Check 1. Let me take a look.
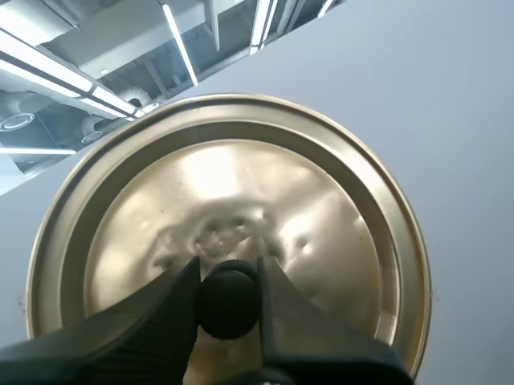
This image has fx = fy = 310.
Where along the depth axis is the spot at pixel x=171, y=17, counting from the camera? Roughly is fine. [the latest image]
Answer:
2.47 m
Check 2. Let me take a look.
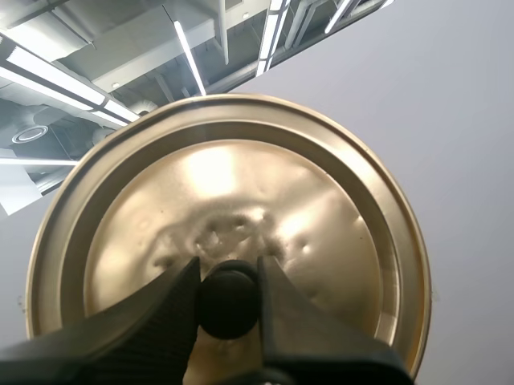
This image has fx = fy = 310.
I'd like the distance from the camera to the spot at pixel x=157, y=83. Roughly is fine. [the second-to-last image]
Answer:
3.33 m
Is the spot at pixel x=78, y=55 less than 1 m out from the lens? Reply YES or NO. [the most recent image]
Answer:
NO
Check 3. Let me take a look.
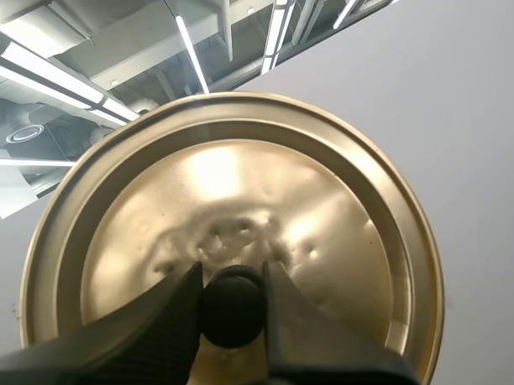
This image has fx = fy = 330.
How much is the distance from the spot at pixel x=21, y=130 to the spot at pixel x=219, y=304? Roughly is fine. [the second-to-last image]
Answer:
3.45 m
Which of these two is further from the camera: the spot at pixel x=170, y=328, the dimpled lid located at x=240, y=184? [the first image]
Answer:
the dimpled lid located at x=240, y=184
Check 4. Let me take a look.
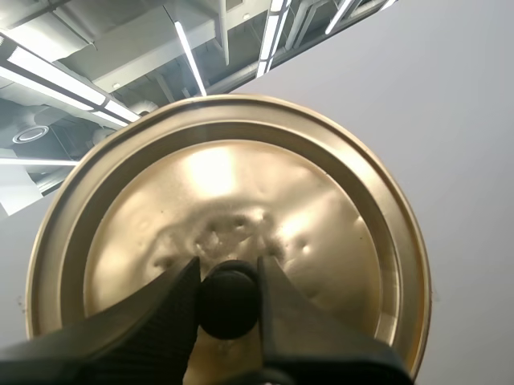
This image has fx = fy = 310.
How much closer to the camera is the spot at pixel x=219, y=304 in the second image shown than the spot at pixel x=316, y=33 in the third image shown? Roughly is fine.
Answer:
3.28 m
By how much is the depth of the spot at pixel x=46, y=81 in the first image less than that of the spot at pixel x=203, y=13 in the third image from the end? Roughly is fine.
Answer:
0.38 m
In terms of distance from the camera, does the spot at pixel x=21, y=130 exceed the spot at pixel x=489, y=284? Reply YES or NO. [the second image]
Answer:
YES
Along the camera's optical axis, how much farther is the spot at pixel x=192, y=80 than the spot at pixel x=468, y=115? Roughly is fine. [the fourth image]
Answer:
3.06 m
